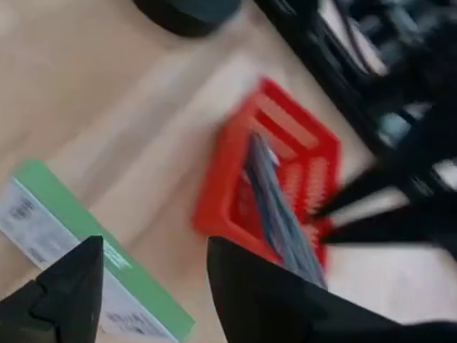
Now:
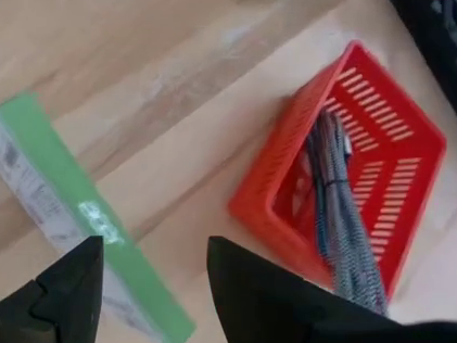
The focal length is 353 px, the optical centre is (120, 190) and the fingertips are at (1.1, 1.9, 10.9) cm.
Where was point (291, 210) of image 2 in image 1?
[241, 215]
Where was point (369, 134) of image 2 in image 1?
[286, 144]
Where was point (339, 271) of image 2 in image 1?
[287, 260]
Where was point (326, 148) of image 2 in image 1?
[258, 162]
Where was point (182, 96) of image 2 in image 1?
[137, 135]
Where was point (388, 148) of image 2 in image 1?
[301, 153]
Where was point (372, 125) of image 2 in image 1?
[287, 137]
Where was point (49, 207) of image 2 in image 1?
[57, 246]
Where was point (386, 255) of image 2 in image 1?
[318, 241]
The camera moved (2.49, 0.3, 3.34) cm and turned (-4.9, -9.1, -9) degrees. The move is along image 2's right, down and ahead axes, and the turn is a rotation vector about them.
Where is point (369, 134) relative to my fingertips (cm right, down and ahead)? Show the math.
Same point in image 1: (286, 144)
Lens distortion: small
With the camera's turn undone = (286, 144) rotated by (4.9, 9.1, 9) degrees = (372, 141)
Shift in y = 141 − 134 = 7 px, too small to triangulate
Depth by eye ≈ 27.7 cm
Right of the camera ≈ 19.8 cm
Down from the camera ≈ -4.5 cm
From the fingertips = (right, down, depth) − fingertips = (19.8, -4.5, 27.7) − (1.1, 1.9, 10.9) = (18.7, -6.4, 16.8) cm
Between the fingers? no
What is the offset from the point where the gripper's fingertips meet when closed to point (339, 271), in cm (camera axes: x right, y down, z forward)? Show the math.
Same point in image 1: (287, 260)
Lens distortion: small
With the camera's turn undone = (287, 260) rotated by (4.9, 9.1, 9) degrees = (346, 266)
Shift in x = 346 − 339 = 7 px, too small to triangulate
Depth by eye ≈ 19.3 cm
Right of the camera = (x − centre x) × depth ÷ focal length = (339 − 120) × 19.3 ÷ 353 = 12.0 cm
Down from the camera = (y − centre y) × depth ÷ focal length = (271 − 190) × 19.3 ÷ 353 = 4.4 cm
From the fingertips = (right, down, depth) − fingertips = (12.0, 4.4, 19.3) − (1.1, 1.9, 10.9) = (10.9, 2.5, 8.4) cm
Between the fingers? no
